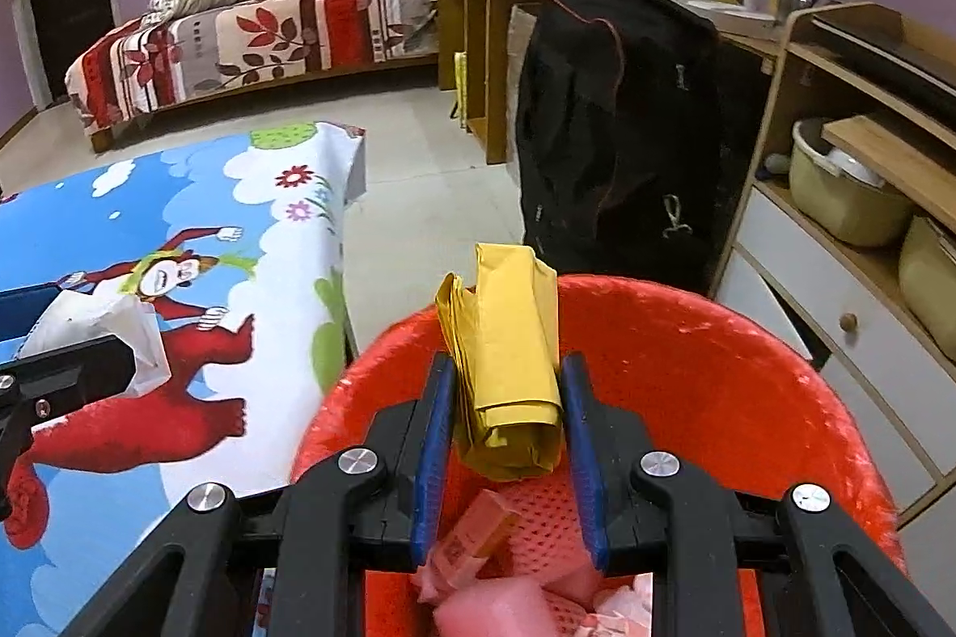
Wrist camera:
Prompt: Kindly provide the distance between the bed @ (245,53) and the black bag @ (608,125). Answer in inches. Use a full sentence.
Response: As the crow flies, the bed @ (245,53) to the black bag @ (608,125) is 75.6 in.

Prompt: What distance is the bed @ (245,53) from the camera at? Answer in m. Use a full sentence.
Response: The bed @ (245,53) sits 1.900 m from the camera.

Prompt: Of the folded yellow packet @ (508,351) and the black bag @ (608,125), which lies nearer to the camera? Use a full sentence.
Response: In the comparison between the folded yellow packet @ (508,351) and the black bag @ (608,125), the closer to the camera is the folded yellow packet.

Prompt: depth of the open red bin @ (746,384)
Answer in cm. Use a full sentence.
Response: The open red bin @ (746,384) appears at a camera distance of 24.8 cm.

